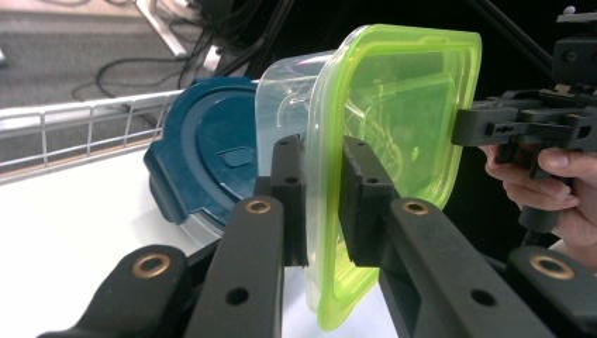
Query: I need to know which of point (234,88) and point (478,14) is farther from the camera.
Result: point (478,14)
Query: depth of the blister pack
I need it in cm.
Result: not in view
Query: Can you see a dark blue lid?
Result: yes
